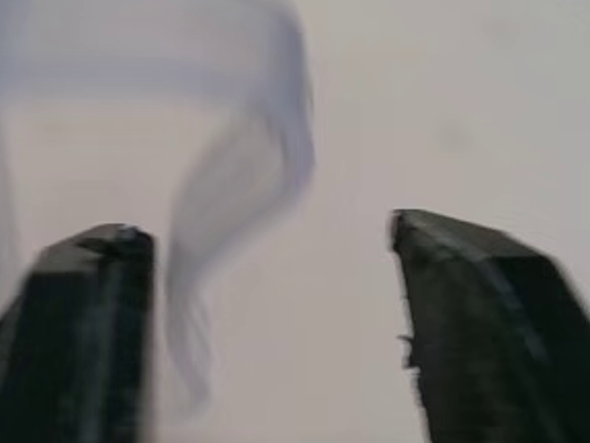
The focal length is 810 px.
Which lies at the greater depth: the spot at pixel <488, 355> or the spot at pixel <414, 339>? Return JSON. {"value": "spot at pixel <414, 339>"}
Which lies at the greater depth: the spot at pixel <402, 259> or the spot at pixel <507, 325>? Return JSON. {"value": "spot at pixel <402, 259>"}
Which lies at the greater depth: the spot at pixel <414, 236> or the spot at pixel <107, 353>? Return JSON. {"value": "spot at pixel <414, 236>"}
